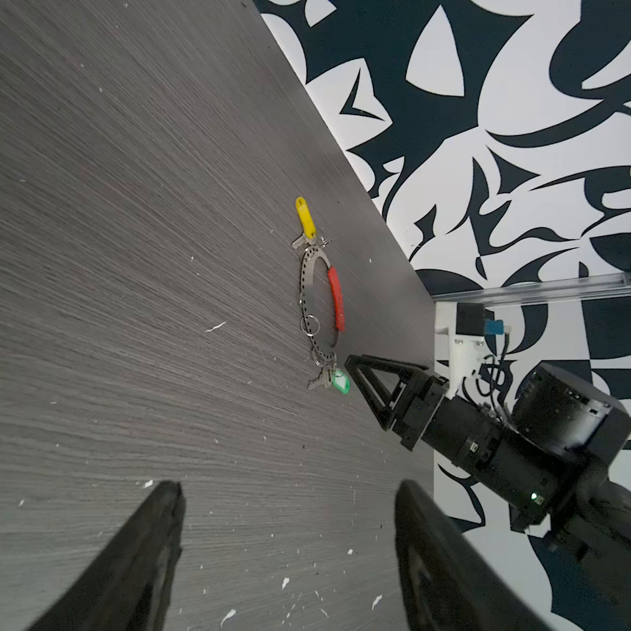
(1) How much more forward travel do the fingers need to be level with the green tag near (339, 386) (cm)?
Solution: Around 30.1 cm
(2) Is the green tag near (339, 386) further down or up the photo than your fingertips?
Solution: Up
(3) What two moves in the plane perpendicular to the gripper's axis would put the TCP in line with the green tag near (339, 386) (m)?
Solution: 0.077 m to the right and 0.209 m down
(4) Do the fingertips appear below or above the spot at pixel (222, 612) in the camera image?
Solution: Above
